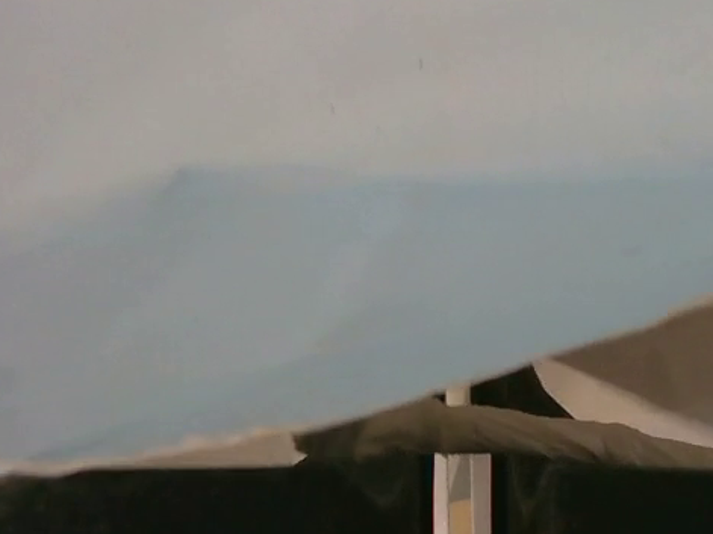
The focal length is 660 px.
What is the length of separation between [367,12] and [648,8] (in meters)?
0.072

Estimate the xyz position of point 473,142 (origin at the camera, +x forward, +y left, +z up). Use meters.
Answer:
(0.151, -0.027, 0.029)

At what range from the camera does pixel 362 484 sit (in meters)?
0.042

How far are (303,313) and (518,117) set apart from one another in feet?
0.254

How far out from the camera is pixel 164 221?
189 mm

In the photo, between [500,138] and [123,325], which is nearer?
[500,138]

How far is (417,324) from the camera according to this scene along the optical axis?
168mm

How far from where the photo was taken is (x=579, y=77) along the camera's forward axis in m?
0.127

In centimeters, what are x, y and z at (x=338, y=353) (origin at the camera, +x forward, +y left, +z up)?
(17.8, 0.4, -2.3)

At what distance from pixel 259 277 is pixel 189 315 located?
0.074 ft

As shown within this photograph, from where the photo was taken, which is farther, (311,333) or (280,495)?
(311,333)

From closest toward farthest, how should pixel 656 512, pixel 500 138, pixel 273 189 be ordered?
pixel 656 512 < pixel 500 138 < pixel 273 189

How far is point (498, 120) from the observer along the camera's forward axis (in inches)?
5.69

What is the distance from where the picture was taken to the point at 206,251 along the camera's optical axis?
0.185 metres

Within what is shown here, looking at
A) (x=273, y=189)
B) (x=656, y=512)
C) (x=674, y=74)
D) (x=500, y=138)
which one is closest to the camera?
(x=656, y=512)

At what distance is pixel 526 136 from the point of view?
14.1 centimetres

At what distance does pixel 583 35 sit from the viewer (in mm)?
124

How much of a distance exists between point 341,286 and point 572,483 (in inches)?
5.64

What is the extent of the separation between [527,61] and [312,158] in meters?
0.063

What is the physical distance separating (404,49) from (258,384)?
0.318ft

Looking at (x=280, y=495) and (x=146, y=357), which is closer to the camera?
(x=280, y=495)

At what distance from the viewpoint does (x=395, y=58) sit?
159mm

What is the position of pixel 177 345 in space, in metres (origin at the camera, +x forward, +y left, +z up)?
(0.189, 0.048, -0.022)
